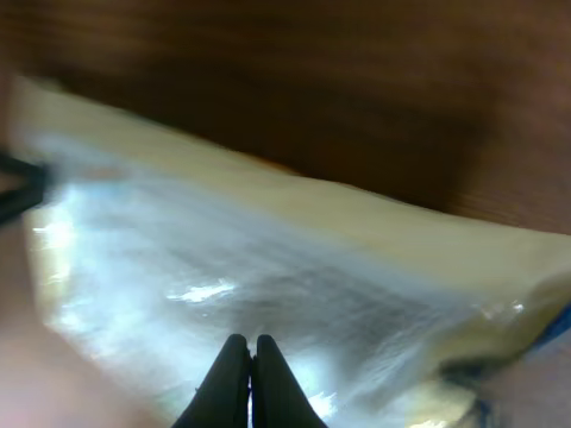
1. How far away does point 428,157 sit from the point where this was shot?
12 cm.
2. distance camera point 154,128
17 cm.
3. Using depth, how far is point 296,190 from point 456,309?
6 cm.
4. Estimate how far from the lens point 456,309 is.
12 cm.
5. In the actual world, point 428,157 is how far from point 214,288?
10 cm.
